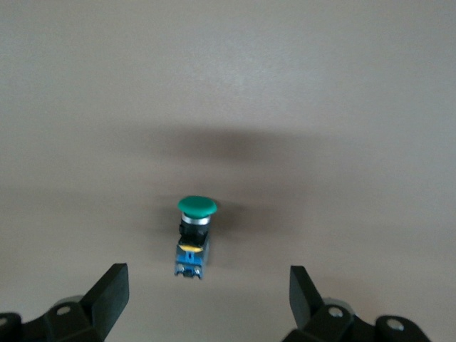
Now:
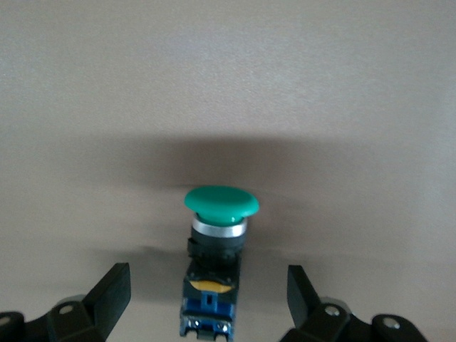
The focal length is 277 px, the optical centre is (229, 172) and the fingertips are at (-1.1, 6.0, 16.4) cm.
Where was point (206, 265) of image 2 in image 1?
[188, 238]
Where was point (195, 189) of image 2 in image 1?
[184, 198]
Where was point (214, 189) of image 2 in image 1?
[193, 199]
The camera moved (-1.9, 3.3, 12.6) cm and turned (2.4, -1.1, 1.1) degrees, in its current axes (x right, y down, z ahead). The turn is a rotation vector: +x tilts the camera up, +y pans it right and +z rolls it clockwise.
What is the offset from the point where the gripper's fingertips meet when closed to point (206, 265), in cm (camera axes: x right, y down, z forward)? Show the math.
Match in image 1: (188, 238)
Lens distortion: small, but the parallax is too slight for a reliable depth
Depth ≈ 13.6 cm
Right of the camera = (x − centre x) × depth / focal length = (206 − 229) × 13.6 / 277 = -1.1 cm
Down from the camera = (y − centre y) × depth / focal length = (265 − 172) × 13.6 / 277 = 4.6 cm
From the fingertips = (right, down, depth) − fingertips = (-1.1, 4.6, 13.6) − (-1.1, 6.0, 16.4) = (0.0, -1.4, -2.8) cm
Between the fingers? maybe
